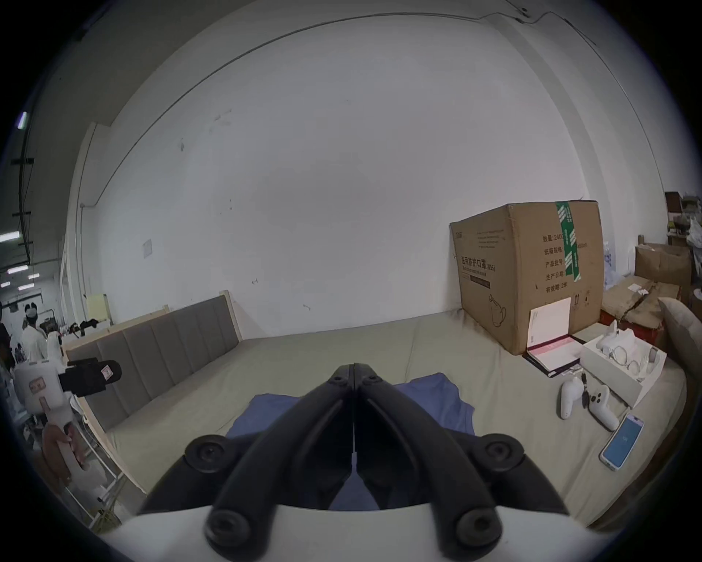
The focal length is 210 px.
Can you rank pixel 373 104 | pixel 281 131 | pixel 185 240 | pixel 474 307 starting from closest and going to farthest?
pixel 474 307
pixel 373 104
pixel 281 131
pixel 185 240

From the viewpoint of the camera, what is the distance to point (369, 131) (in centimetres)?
104.1

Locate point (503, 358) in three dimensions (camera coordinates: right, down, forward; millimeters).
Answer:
(509, 256, 542)

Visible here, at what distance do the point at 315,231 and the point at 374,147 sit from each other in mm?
618

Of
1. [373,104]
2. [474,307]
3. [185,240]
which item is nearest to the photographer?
[474,307]

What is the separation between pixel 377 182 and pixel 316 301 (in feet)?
2.597

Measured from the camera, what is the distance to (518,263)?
0.494 m

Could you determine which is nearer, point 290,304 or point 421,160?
point 421,160

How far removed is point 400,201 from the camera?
1090 millimetres

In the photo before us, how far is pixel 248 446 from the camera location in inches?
1.91

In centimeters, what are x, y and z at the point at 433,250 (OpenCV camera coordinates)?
(46.6, -17.4, 110.6)

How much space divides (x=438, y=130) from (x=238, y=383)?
1700 millimetres

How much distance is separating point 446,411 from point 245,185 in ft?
5.160

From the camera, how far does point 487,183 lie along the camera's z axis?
984 millimetres

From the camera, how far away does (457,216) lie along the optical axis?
3.457 feet

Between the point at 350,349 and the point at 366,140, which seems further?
the point at 366,140

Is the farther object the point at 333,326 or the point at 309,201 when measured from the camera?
the point at 333,326

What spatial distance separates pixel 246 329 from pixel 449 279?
4.581 feet

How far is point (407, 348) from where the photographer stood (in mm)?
804

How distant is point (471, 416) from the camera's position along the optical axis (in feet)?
1.219

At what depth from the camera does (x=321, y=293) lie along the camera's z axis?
1237mm

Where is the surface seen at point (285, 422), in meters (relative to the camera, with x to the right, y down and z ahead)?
(-0.023, 0.050, 0.060)

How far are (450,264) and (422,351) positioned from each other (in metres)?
0.594
